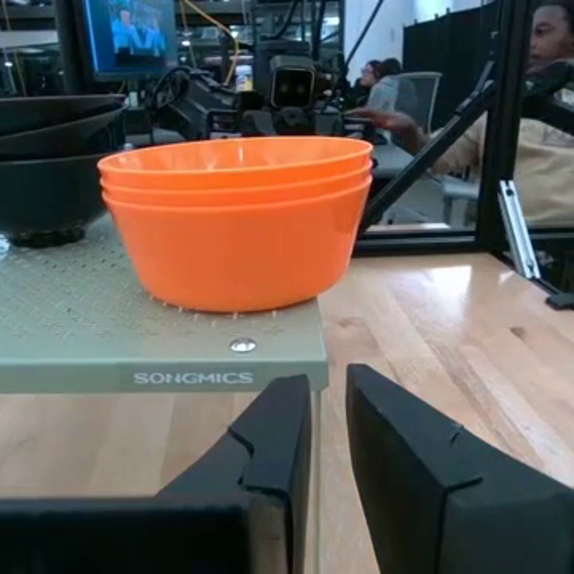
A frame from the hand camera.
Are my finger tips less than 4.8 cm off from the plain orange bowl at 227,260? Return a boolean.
False
